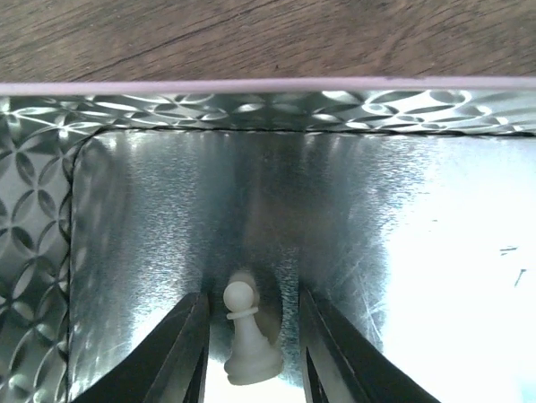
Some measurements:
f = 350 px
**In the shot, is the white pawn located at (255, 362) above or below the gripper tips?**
below

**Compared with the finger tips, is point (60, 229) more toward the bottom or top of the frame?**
top

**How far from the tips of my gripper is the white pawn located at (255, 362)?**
1.2 cm

